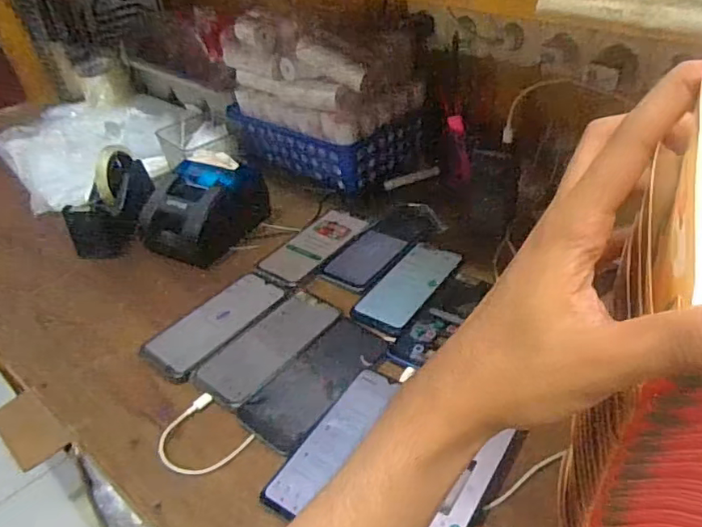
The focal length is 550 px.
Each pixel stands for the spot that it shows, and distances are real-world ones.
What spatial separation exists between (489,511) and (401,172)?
0.562 meters

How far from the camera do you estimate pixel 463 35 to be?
84.7cm

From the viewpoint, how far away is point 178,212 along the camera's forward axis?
2.554 feet

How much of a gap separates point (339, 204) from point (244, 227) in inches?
5.68

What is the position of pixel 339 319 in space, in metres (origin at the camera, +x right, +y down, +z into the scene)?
(-0.012, 0.066, 0.644)

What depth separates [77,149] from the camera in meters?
1.014

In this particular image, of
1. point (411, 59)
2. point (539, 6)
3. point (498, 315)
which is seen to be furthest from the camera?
point (411, 59)

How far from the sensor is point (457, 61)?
0.908 meters

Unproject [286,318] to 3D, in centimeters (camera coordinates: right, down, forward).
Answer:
(-7.4, 6.5, 65.7)

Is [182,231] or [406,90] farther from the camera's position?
[406,90]

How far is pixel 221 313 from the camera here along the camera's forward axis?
0.679 metres

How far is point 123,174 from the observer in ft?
2.810

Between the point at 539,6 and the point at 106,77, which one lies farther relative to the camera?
the point at 106,77

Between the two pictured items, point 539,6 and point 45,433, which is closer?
point 539,6

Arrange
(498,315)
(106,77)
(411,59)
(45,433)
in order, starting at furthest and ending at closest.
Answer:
(106,77) → (45,433) → (411,59) → (498,315)

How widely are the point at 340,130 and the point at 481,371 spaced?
64.7 cm

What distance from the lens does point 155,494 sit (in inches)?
19.93

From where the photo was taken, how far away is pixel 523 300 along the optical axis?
0.701 feet

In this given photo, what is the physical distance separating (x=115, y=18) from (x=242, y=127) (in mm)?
541

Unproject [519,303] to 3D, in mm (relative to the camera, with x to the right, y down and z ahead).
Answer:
(68, 16, 215)

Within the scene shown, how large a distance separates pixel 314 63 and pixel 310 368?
17.60 inches

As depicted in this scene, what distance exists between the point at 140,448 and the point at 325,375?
0.191 meters

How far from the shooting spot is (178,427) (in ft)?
1.836
